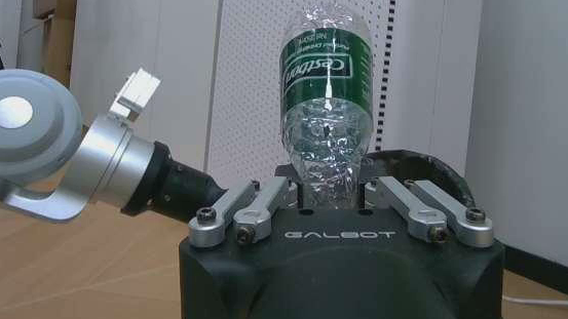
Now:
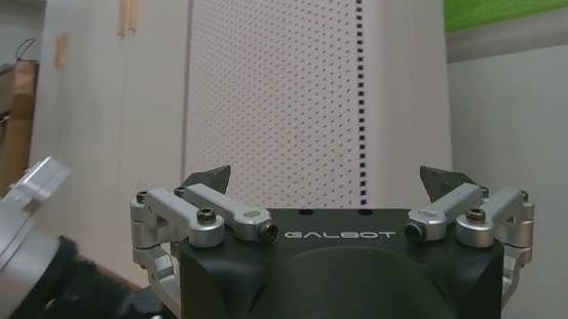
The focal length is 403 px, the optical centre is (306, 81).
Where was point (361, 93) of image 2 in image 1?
[392, 11]
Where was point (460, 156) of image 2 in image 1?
[482, 93]
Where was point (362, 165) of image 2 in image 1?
[384, 80]
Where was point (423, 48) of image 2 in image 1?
out of view
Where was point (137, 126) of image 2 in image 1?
[172, 32]
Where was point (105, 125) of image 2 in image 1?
[142, 29]
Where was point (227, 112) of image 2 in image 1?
[260, 22]
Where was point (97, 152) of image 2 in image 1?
[134, 54]
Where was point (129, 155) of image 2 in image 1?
[165, 58]
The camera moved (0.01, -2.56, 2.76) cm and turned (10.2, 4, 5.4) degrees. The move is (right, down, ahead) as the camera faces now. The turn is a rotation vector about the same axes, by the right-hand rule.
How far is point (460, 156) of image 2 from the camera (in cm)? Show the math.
Match in image 1: (482, 93)
Lens distortion: small
With the camera's turn undone = (482, 93) rotated by (-10.2, -4, -5.4) degrees = (456, 149)
Shift in y = 149 - 156 = -7 px, too small to triangulate
Depth ~ 102.6 cm
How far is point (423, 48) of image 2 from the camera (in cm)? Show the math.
Match in image 1: out of view, so can't triangulate
Depth ~ 74.7 cm
